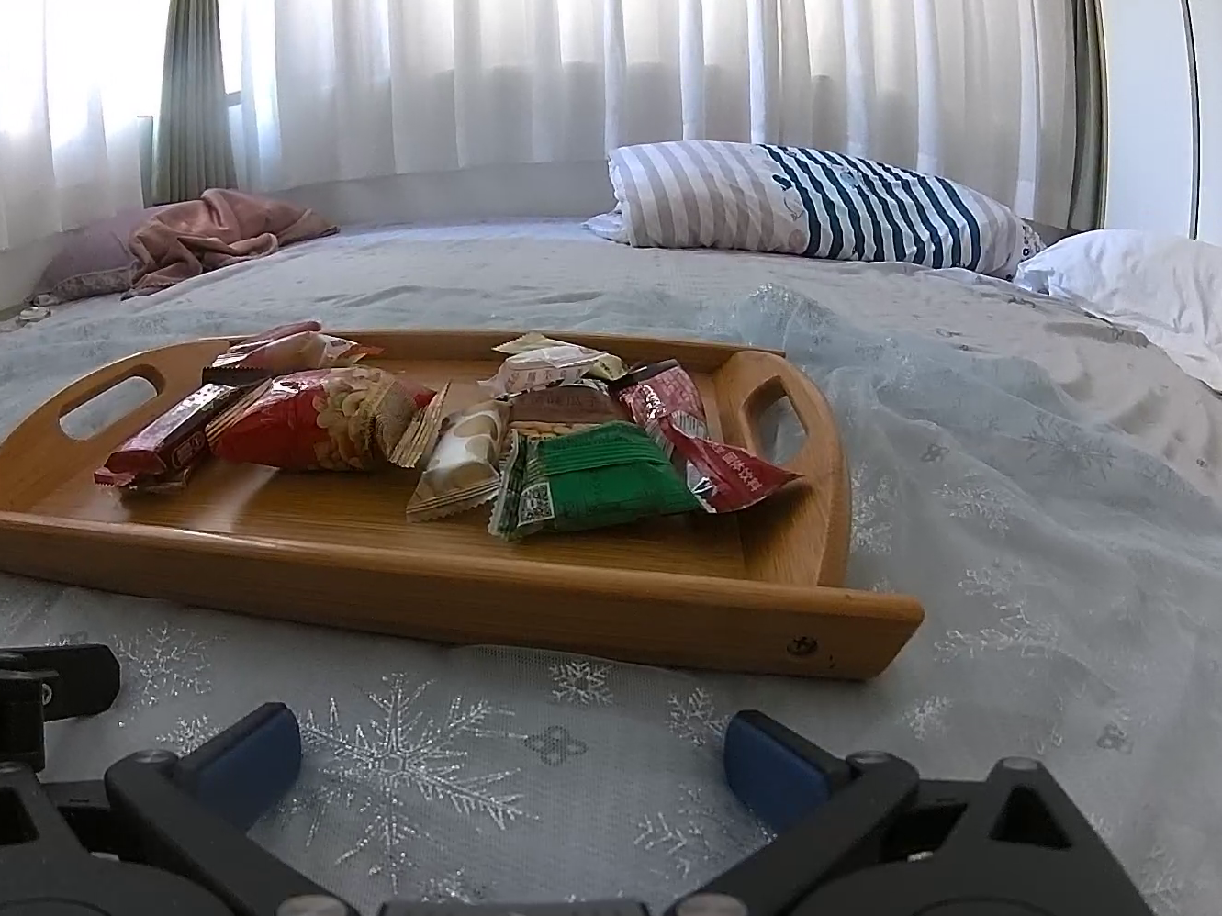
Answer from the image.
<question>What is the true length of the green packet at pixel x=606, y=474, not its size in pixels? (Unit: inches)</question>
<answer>2.2 inches</answer>
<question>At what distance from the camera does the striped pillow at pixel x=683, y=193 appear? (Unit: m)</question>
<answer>1.017 meters</answer>
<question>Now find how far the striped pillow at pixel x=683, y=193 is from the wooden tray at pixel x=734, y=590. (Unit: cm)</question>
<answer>107.6 centimeters</answer>
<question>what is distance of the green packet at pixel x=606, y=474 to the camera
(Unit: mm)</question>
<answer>219 millimeters</answer>
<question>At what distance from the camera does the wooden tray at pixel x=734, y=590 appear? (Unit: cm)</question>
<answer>16.0 centimeters</answer>
